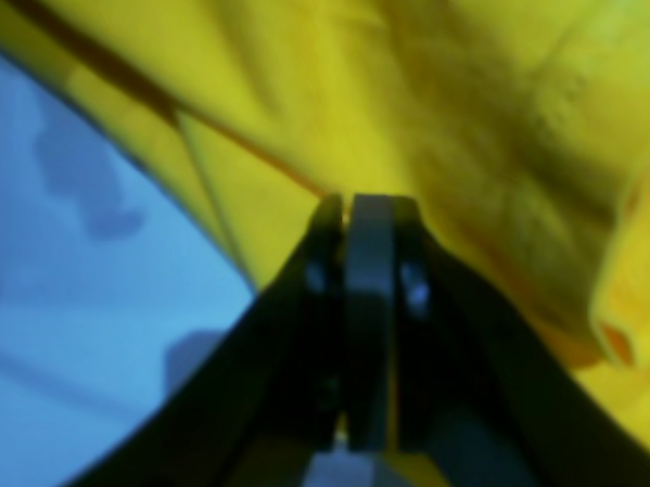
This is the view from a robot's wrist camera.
How far back from the lens is the spot at (282, 319), in millimeters? Use a full sentence.
The range from the camera to the spot at (282, 319) is 85 mm.
How far off is the spot at (163, 243) from whoever took this picture, in millimeters? Use a full sentence.
The camera sees the spot at (163, 243) at a depth of 157 mm.
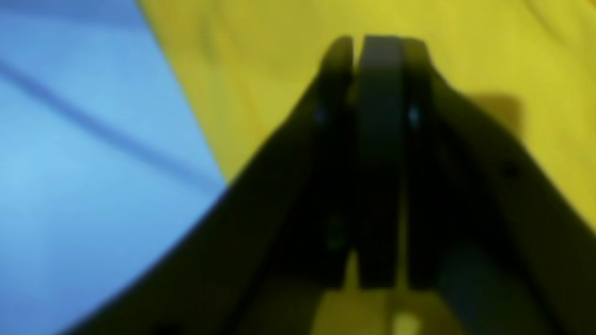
How far back from the lens is the spot at (267, 49), in millimeters? Use a full sentence.
The range from the camera to the spot at (267, 49) is 141 mm.
How far off is the spot at (379, 93) from whoever took this picture, in millimeters? Use a full sentence.
The camera sees the spot at (379, 93) at a depth of 92 mm.
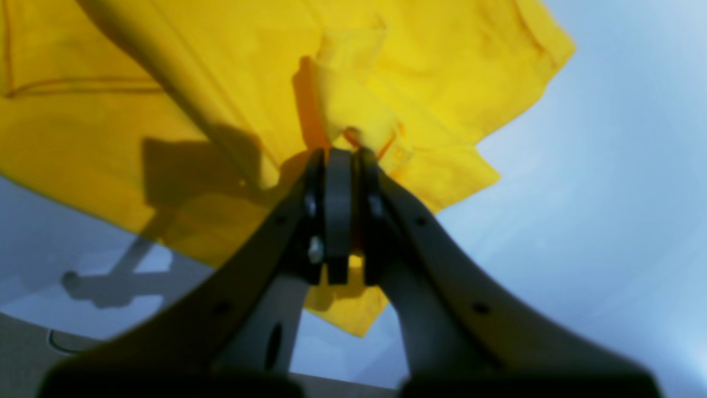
How far back from the lens is the spot at (460, 199), in millimeters? Use a full sentence.
The range from the camera to the spot at (460, 199) is 193 mm.
How far off is the T-shirt located at (418, 63) from whoever took this picture, in millimeters? Use a full sentence.
The camera sees the T-shirt located at (418, 63) at a depth of 163 mm.
